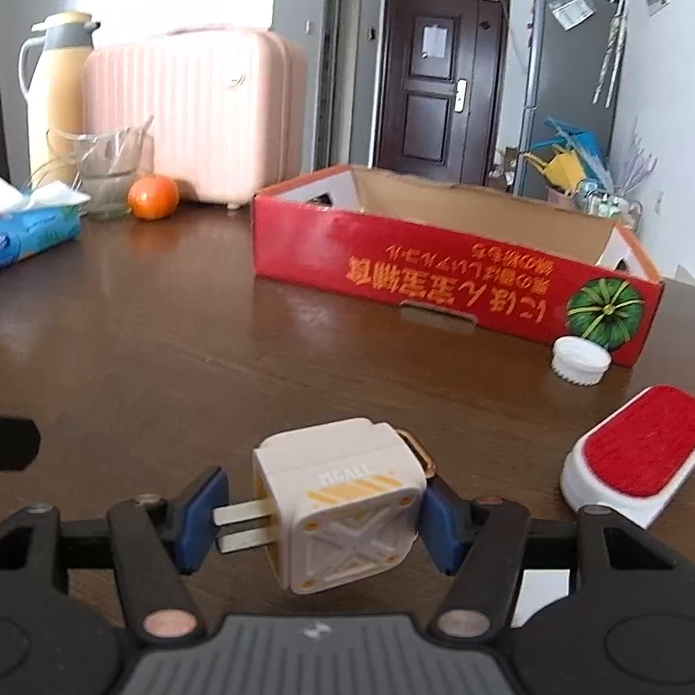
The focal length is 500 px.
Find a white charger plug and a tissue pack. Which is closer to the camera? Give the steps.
White charger plug: pixel (340, 509), depth ≈ 11.2 cm
Tissue pack: pixel (13, 237), depth ≈ 41.9 cm
Depths: 11.2 < 41.9
Closer: white charger plug
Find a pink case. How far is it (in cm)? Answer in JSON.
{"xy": [189, 109], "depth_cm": 55.2}
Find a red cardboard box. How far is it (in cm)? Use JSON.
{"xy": [453, 270], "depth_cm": 34.8}
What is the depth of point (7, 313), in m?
0.341
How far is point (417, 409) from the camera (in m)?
0.271
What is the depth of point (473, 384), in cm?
29.5
